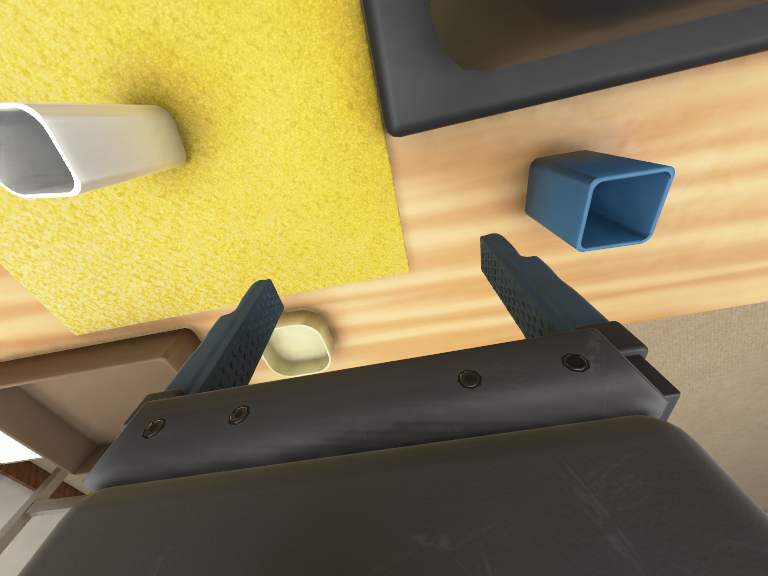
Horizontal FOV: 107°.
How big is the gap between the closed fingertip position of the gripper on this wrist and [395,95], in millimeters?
162

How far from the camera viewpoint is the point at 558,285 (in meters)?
0.096

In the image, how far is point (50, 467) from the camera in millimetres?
1970

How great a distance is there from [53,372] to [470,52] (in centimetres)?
56.8

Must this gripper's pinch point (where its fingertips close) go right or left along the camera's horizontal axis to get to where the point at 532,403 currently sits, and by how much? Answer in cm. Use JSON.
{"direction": "right", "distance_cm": 3.1}

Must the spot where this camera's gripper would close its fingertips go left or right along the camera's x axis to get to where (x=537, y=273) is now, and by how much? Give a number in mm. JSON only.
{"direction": "right", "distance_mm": 61}

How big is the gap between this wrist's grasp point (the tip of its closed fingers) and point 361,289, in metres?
0.217

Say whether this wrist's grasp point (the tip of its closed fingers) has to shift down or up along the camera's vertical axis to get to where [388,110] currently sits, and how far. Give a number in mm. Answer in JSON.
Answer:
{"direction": "up", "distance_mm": 137}

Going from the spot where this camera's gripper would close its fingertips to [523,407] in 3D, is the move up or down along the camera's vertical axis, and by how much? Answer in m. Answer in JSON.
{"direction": "down", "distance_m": 0.029}

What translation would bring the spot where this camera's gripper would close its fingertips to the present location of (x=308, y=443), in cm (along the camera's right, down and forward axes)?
(-1.0, 3.7, -9.9)

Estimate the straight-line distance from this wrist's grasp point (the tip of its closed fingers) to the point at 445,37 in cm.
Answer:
14.5

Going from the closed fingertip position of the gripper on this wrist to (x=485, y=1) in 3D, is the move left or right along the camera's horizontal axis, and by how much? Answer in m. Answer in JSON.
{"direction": "right", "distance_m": 0.042}

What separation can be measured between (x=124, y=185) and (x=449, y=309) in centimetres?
39.0

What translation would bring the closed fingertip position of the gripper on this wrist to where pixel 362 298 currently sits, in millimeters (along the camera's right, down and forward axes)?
(-24, 21, 222)

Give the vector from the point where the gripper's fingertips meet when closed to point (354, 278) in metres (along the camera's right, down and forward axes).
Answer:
(-0.032, -0.004, 0.199)

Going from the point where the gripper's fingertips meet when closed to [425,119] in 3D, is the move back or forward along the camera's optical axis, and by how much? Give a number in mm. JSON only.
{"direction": "forward", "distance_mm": 82}

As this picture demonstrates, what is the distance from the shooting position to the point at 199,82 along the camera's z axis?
0.245 metres

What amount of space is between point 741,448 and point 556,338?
3346 mm

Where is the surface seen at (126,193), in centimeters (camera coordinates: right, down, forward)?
(-26.6, -9.7, 29.3)

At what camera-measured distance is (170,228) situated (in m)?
0.314
